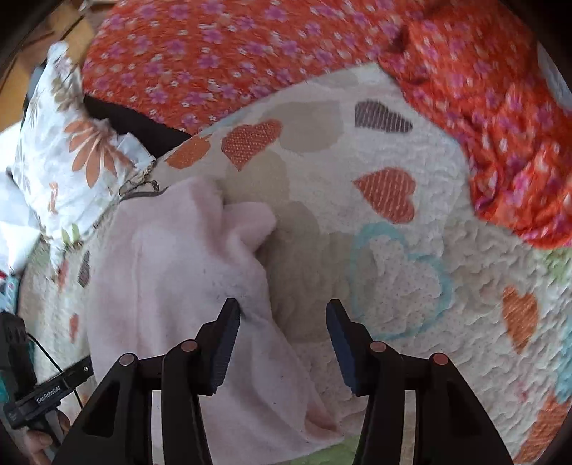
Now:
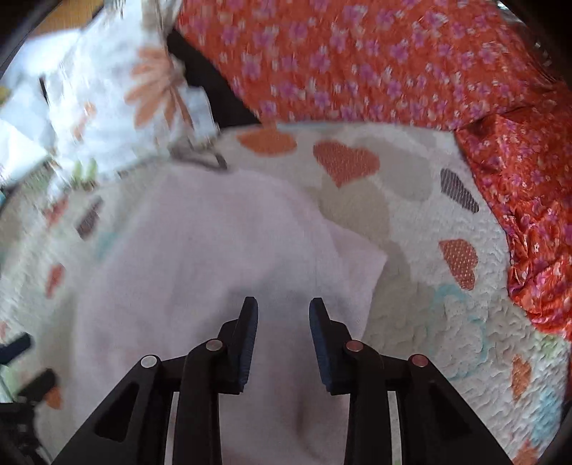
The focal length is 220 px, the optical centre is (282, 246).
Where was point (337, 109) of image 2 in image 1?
[248, 93]
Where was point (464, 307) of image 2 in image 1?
[402, 245]
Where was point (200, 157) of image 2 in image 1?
[141, 189]
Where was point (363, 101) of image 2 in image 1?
[266, 73]
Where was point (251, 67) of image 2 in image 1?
[157, 95]
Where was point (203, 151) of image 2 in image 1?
[143, 183]
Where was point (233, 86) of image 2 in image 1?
[153, 118]
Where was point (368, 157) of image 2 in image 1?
[270, 127]
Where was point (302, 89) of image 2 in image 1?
[207, 91]
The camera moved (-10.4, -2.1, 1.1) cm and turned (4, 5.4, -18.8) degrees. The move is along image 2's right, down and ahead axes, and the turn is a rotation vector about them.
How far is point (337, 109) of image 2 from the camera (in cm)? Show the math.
Same point in image 1: (248, 93)
Lens distortion: too large to triangulate
Depth by eye ≈ 32.8 cm
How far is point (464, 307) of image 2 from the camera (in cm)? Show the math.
Same point in image 1: (402, 245)
Lens distortion: too large to triangulate
Depth by eye ≈ 15.4 cm
